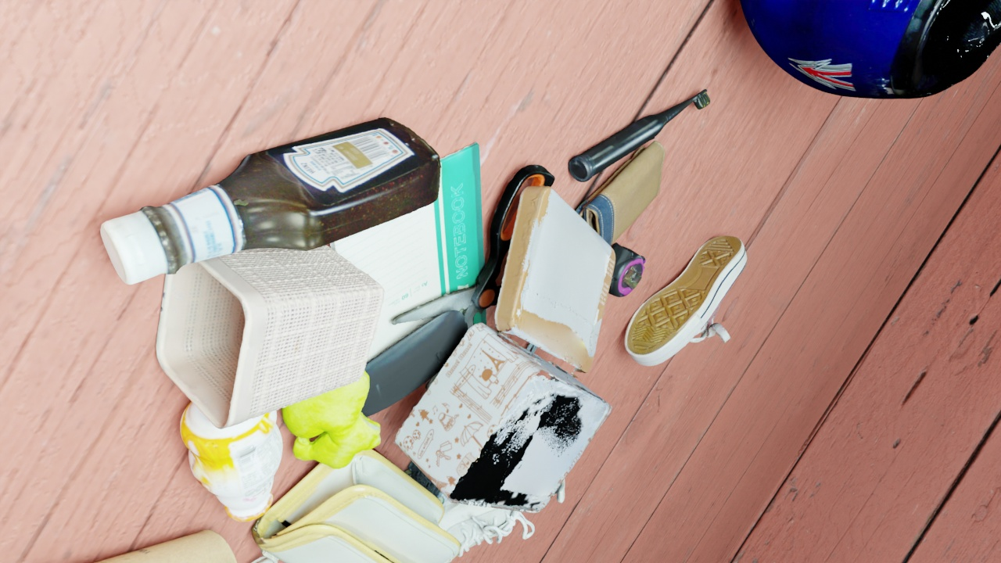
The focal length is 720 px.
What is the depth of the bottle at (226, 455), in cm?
51.4
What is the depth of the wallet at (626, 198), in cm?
75.5
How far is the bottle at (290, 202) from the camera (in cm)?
42.9
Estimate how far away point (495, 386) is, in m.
0.588
